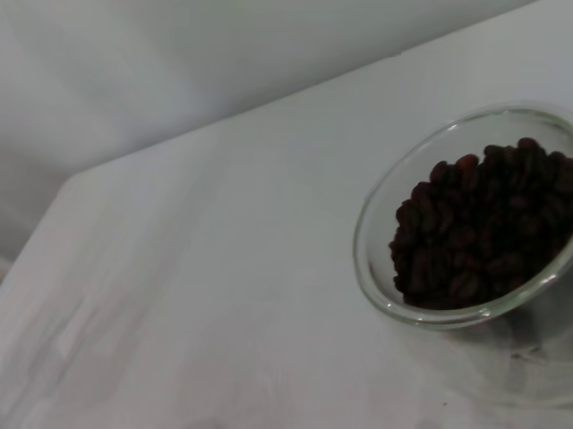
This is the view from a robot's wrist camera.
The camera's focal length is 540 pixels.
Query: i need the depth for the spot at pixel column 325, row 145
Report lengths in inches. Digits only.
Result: 16.1
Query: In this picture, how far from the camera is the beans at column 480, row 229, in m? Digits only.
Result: 0.200
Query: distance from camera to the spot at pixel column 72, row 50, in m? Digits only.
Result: 0.530
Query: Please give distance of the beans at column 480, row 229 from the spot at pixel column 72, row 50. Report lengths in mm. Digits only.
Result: 464
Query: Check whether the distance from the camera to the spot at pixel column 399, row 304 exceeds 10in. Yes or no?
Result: No
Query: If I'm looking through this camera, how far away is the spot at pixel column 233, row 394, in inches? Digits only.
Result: 12.7
